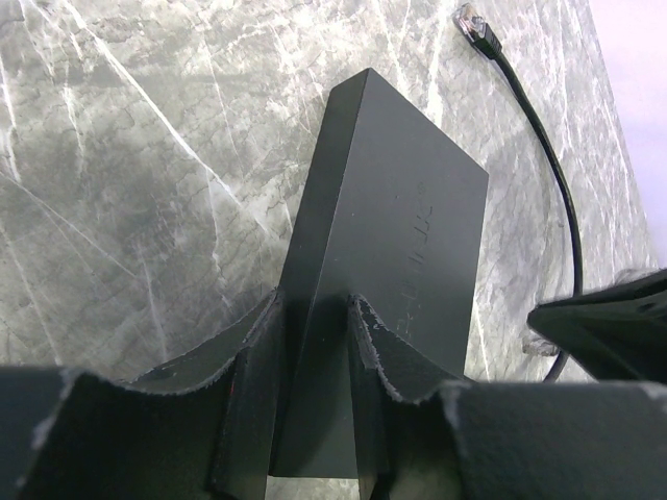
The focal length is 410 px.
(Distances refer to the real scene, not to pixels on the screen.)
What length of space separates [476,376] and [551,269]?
0.139m

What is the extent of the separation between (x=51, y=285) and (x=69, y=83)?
0.197ft

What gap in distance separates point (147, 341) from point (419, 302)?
0.111 m

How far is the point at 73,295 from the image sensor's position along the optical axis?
0.385ft

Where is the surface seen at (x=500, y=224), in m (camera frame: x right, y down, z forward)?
(0.117, -0.020, 0.283)

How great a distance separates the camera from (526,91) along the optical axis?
1.079ft

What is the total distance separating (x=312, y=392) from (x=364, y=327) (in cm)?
4.9

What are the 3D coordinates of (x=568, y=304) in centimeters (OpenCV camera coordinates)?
(13.9, 3.1, 23.7)

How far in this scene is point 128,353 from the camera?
4.94 inches

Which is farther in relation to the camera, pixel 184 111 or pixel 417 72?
pixel 417 72

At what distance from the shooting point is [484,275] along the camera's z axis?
263mm

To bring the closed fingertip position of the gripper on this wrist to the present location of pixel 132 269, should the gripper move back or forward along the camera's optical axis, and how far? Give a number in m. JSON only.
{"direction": "back", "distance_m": 0.021}

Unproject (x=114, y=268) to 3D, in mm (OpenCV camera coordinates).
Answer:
(-67, 5, 125)

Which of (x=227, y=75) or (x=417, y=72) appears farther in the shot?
(x=417, y=72)

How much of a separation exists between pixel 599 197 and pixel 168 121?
17.58 inches

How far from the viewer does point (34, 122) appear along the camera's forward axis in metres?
0.114

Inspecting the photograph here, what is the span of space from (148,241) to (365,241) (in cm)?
7.9

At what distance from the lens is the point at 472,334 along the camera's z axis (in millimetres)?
250

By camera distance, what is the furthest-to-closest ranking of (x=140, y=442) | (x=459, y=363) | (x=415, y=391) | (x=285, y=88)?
(x=459, y=363) → (x=285, y=88) → (x=415, y=391) → (x=140, y=442)

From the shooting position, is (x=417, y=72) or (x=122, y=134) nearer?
(x=122, y=134)

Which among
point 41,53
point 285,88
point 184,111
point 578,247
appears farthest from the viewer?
point 578,247

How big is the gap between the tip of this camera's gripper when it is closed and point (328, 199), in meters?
0.039

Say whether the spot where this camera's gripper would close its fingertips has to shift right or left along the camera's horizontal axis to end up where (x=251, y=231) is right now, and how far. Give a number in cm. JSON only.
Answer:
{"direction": "left", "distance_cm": 2.5}

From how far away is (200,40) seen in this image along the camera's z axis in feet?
0.487

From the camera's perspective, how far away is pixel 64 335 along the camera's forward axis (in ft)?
0.377

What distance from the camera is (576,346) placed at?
0.233 meters

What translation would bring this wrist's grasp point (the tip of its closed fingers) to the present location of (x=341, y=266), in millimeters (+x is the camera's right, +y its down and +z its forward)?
(9, -13, 4)
